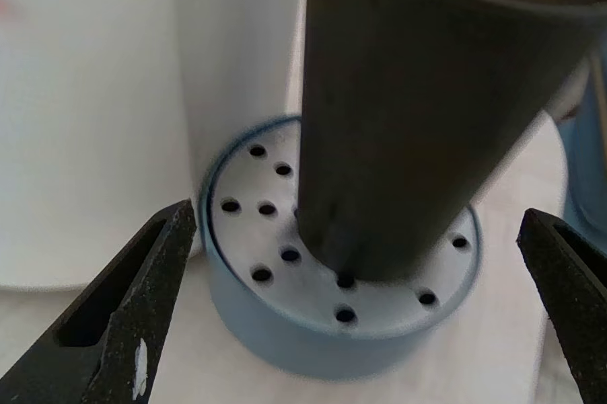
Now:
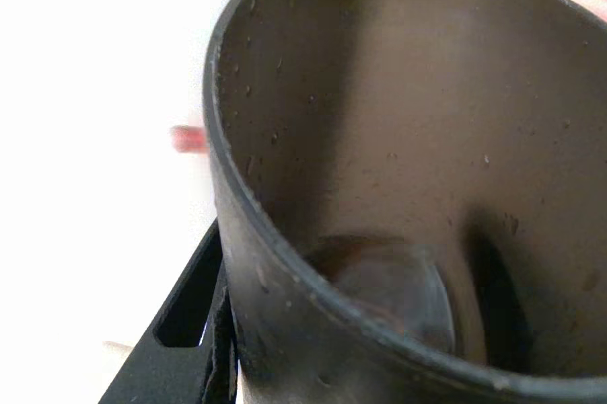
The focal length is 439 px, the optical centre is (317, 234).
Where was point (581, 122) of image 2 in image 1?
out of view
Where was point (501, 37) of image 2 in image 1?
out of view
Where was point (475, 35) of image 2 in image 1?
out of view
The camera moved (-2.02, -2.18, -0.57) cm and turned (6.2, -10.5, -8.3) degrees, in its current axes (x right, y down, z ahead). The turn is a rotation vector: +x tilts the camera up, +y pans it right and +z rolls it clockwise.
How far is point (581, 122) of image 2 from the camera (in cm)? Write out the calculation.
Same point in image 1: out of view, so can't triangulate
Depth ≈ 10.4 cm
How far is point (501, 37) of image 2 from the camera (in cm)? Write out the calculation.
Same point in image 1: out of view, so can't triangulate
Depth ≈ 11.1 cm
